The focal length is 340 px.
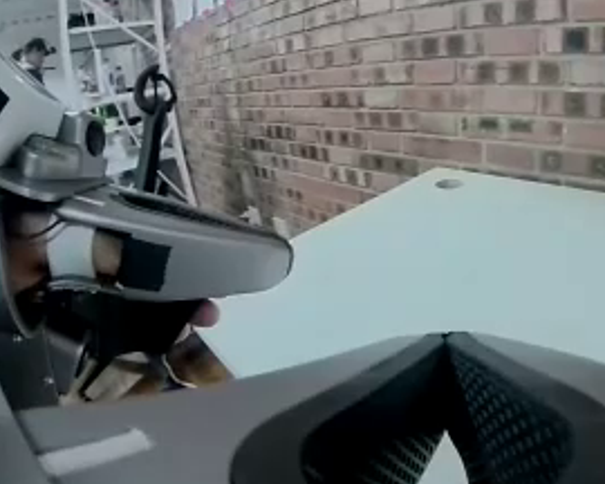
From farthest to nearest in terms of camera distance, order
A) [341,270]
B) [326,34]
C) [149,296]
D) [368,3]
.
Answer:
[326,34] → [368,3] → [341,270] → [149,296]

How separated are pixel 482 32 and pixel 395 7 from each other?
244 millimetres

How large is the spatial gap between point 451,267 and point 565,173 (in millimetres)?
360

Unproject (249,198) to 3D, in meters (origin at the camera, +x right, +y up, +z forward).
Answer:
(-0.255, 0.203, 1.704)

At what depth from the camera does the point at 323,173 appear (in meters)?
1.14

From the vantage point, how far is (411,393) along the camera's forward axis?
0.09m

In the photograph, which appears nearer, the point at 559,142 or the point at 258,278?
the point at 258,278

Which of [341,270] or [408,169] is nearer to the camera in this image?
[341,270]

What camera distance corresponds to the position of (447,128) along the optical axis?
0.68 meters

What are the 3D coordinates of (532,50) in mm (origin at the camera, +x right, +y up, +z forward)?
(398, 349, 449)

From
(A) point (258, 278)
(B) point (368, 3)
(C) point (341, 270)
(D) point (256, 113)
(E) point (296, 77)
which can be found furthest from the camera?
(D) point (256, 113)

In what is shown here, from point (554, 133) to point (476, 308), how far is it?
0.42 metres

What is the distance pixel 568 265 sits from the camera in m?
0.33

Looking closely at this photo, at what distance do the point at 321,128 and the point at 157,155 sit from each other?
58.6cm

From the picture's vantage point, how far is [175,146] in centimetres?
228.0

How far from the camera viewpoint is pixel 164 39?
2050 millimetres

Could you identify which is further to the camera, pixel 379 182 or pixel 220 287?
pixel 379 182

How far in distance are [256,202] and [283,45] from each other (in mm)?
765

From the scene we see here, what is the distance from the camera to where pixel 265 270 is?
168 mm

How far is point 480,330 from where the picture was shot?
298mm

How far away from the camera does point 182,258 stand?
0.481ft

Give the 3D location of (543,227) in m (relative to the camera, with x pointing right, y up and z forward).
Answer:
(0.345, 0.009, 0.411)

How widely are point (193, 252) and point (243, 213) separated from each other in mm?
1722
